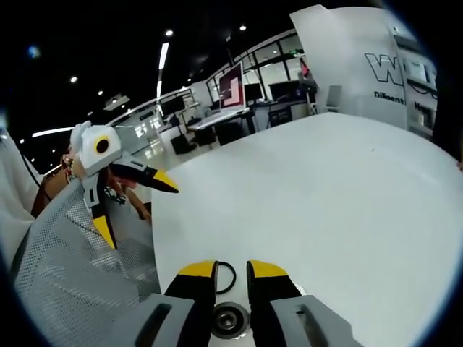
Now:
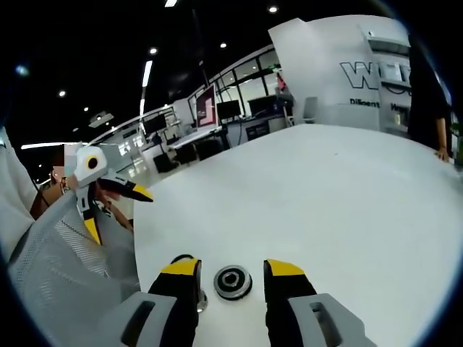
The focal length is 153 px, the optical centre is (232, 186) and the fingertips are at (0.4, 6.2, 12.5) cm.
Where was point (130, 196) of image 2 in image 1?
[150, 186]
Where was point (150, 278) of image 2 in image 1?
[168, 278]
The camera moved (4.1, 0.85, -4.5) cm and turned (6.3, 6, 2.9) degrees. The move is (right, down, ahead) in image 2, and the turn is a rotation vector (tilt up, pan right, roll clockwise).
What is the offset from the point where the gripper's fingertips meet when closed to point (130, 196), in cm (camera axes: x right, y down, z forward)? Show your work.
Same point in image 1: (150, 186)
Lens distortion: too large to triangulate
Estimated depth: about 26.3 cm
Right of the camera: about -21.0 cm
Down from the camera: about 2.2 cm
Offset = (right, down, depth) - fingertips = (-21.0, 2.2, 26.3) - (0.4, 6.2, 12.5) = (-21.4, -4.0, 13.8) cm
Is that point where the fingertips would close? no
